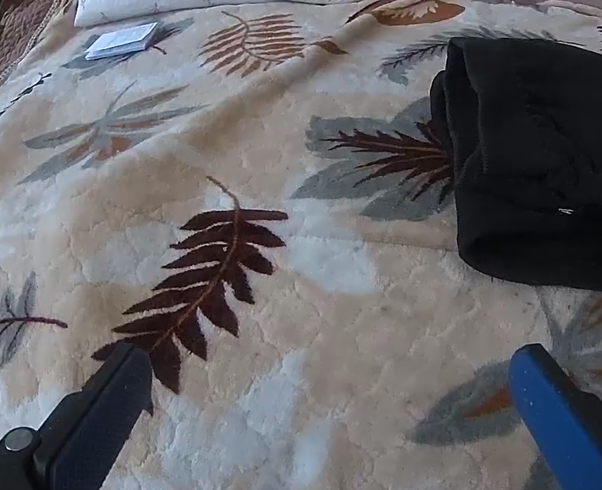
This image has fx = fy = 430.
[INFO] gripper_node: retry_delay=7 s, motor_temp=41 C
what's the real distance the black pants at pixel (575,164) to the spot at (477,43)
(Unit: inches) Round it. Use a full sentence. A string stretched from the black pants at pixel (575,164) to the spot at (477,43) would measure 4 in.
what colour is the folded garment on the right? black
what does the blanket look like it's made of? soft, plush fabric
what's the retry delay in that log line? 7 s
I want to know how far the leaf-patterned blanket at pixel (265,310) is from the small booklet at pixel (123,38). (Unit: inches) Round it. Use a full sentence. The distance separating the leaf-patterned blanket at pixel (265,310) and the small booklet at pixel (123,38) is roughly 16 in.
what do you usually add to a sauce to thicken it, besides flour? cornstarch
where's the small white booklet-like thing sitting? It's on the leaf-patterned blanket, near the top left.
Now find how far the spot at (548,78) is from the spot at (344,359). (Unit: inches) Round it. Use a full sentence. The straight-line distance between the spot at (344,359) and the spot at (548,78) is 8 in.
